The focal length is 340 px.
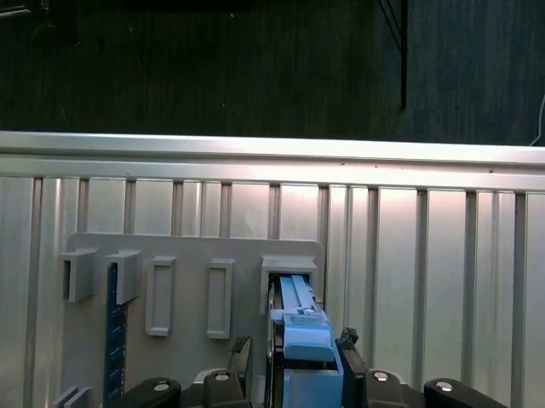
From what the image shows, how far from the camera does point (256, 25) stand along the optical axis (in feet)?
3.615

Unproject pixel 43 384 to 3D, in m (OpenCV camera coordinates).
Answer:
(-0.188, 0.145, 0.273)

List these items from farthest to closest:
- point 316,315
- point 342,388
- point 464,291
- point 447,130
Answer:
point 447,130 > point 464,291 > point 316,315 > point 342,388

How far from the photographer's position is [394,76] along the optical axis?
3.580 ft

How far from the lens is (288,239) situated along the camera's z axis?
272mm

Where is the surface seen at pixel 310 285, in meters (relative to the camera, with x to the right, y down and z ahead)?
(0.026, 0.053, 0.229)

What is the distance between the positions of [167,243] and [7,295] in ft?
0.468

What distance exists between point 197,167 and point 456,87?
111.4cm

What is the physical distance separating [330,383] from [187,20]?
1236 mm

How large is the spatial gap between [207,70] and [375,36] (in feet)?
1.851

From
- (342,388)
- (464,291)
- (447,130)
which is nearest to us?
(342,388)

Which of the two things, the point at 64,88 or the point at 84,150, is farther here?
the point at 64,88

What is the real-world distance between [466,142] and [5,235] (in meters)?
1.196

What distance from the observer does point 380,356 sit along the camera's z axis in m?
0.269

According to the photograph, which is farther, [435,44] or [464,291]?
[435,44]

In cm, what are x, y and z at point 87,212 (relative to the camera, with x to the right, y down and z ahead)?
(-15.4, 0.3, 27.8)

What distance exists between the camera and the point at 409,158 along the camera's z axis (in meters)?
0.272

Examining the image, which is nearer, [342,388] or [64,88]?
[342,388]

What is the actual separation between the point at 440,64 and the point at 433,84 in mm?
74

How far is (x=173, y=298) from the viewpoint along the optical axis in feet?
0.858

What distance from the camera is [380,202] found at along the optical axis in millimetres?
272

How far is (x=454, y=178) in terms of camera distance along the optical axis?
0.272 meters

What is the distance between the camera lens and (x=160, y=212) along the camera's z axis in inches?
10.80
